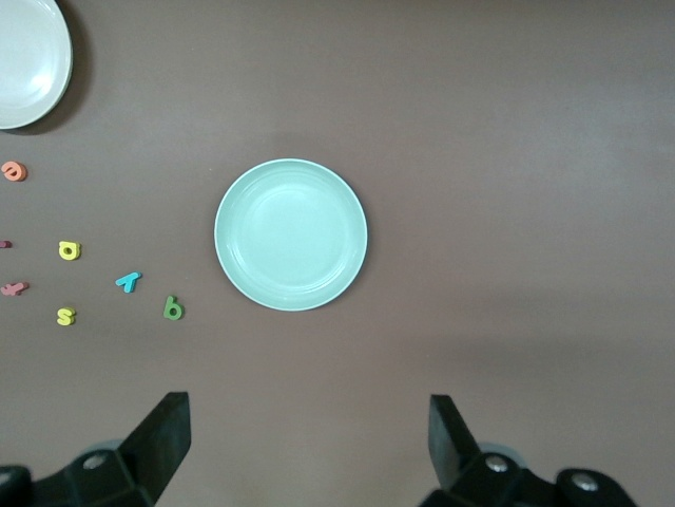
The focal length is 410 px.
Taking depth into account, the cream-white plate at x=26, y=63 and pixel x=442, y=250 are 60 cm apart.
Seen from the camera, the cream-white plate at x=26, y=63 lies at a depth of 53 cm.
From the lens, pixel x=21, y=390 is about 60 cm away.
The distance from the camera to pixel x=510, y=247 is 55 cm.
